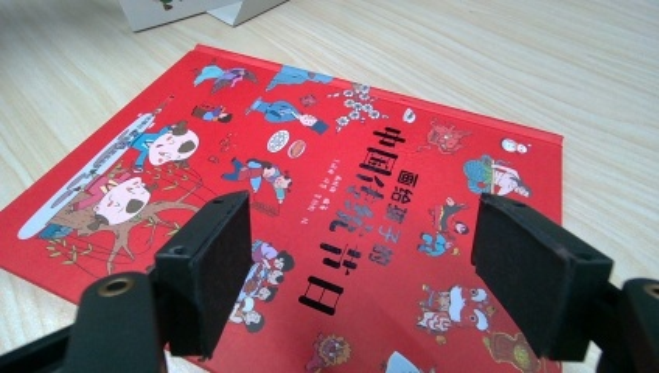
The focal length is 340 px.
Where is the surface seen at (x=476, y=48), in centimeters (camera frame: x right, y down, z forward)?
(11.5, -10.7, 26.0)

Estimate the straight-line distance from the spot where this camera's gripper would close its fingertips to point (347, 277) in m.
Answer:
0.04

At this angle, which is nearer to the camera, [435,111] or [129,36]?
[435,111]

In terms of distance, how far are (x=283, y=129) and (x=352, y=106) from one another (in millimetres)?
44

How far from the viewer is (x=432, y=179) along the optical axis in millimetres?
170

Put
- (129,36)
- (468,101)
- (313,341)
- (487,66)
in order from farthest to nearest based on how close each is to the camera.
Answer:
(129,36)
(487,66)
(468,101)
(313,341)

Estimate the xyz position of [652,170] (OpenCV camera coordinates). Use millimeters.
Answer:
(181, -10, 188)

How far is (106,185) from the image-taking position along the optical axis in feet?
0.55

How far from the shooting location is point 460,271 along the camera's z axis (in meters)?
0.14

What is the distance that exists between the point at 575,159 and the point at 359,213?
13.6 centimetres

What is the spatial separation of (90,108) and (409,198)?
20.9 centimetres

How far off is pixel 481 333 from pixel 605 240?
8.9cm

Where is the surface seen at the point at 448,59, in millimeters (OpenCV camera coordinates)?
(90, -96, 251)

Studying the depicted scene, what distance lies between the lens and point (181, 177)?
0.17m

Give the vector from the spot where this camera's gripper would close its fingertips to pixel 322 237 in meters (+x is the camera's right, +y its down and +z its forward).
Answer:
(-0.012, 0.014, 0.038)

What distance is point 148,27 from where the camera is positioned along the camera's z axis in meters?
0.28

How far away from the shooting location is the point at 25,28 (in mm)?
275

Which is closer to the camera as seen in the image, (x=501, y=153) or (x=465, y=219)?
(x=465, y=219)

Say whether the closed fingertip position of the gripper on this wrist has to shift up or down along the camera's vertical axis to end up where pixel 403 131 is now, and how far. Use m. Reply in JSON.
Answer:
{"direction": "up", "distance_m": 0.040}

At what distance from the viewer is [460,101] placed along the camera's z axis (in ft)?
0.73

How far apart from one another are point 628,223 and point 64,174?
0.29 metres

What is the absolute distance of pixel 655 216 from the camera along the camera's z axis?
0.558 feet

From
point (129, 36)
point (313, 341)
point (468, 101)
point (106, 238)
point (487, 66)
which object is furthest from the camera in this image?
point (129, 36)

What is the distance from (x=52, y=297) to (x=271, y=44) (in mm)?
212

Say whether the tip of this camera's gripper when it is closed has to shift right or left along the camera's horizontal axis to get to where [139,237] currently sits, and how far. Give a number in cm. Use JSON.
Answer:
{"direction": "left", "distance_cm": 9.4}

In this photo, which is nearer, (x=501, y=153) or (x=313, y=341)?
(x=313, y=341)

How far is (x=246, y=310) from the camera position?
13.2 centimetres
